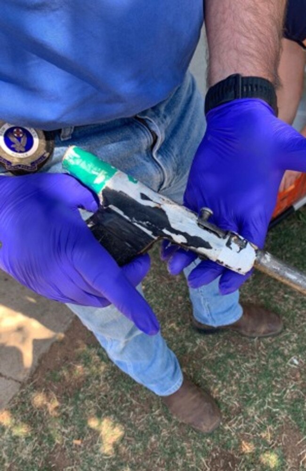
### i need the depth for the brown leather boot at pixel (248, 323)
approx. 7.3 ft

### distance from camera to the blue denim jeans?
approx. 5.4 ft

### How far would I have to move to get from the blue denim jeans at pixel (168, 175) to the brown leather boot at pixel (248, 323) in a straight line?
approx. 2.4 ft

### How far off is the surface at (276, 145) from whoever took this picture?
approx. 4.8 ft

